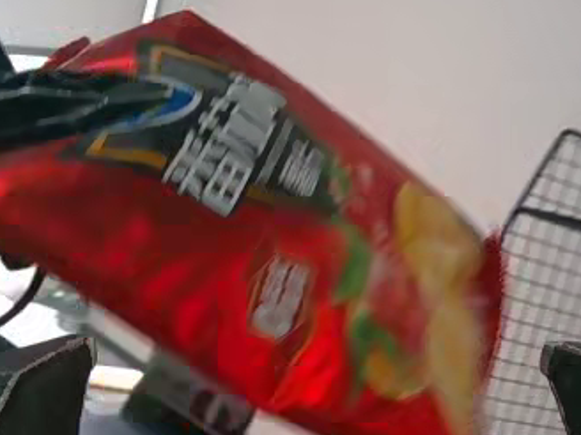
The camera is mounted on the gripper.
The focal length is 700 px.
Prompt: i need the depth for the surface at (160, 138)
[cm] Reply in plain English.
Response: It's about 20.0 centimeters away.

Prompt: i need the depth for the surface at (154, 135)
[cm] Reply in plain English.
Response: It's about 20.0 centimeters away.

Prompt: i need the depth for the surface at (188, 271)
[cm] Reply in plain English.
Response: It's about 18.2 centimeters away.

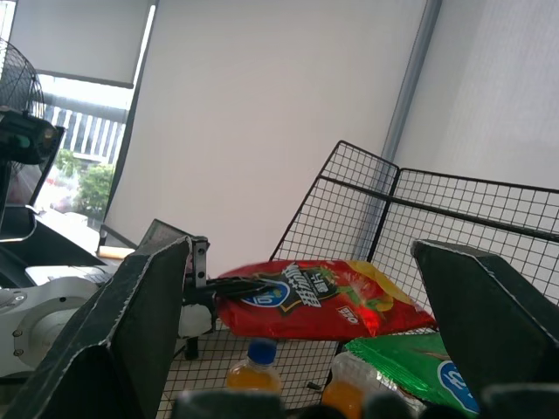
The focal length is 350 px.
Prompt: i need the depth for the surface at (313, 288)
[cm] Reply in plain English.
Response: It's about 31.8 centimeters away.

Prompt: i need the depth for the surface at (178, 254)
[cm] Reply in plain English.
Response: It's about 9.4 centimeters away.

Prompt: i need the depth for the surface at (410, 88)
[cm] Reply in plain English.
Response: It's about 80.2 centimeters away.

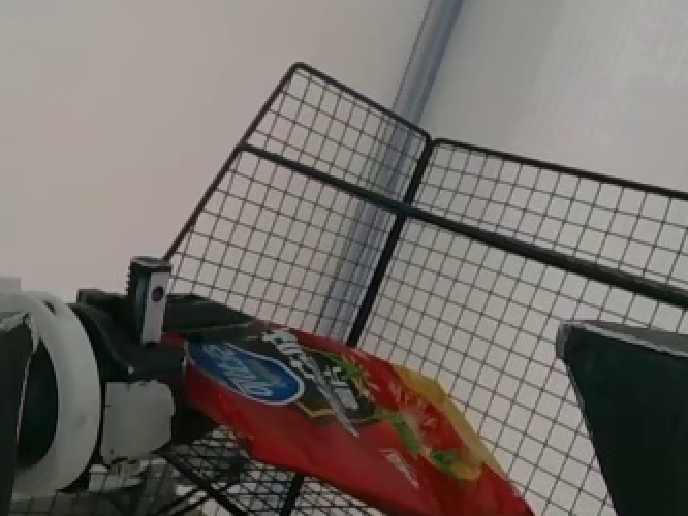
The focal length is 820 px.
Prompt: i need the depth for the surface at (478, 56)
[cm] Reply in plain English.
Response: It's about 84.9 centimeters away.

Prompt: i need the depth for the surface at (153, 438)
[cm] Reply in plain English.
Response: It's about 29.5 centimeters away.

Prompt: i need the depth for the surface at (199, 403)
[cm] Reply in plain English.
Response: It's about 30.1 centimeters away.

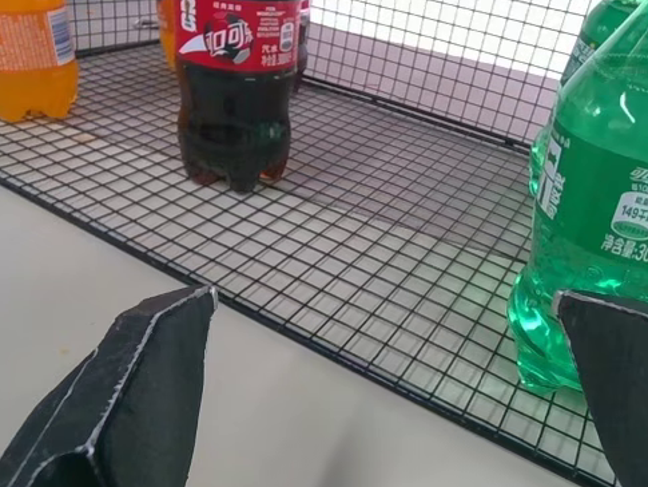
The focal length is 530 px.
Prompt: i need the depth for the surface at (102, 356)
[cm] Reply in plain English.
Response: It's about 7.1 centimeters away.

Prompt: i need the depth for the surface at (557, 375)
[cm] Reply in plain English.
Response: It's about 19.0 centimeters away.

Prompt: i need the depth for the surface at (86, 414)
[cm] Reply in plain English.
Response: It's about 6.2 centimeters away.

